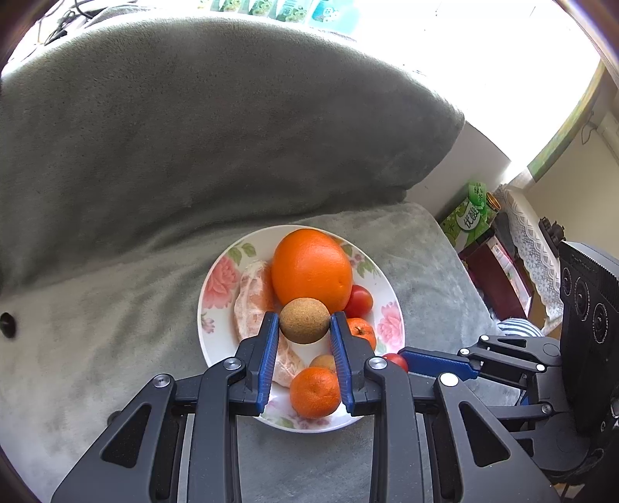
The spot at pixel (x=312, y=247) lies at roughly 177 millimeters from the camera.
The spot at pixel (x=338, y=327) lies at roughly 107 millimeters from the camera.
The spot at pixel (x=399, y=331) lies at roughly 204 millimeters from the camera.
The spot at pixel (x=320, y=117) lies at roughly 189 millimeters from the camera.
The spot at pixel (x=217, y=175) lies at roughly 195 millimeters from the camera.
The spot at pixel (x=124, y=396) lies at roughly 121 millimeters from the camera.
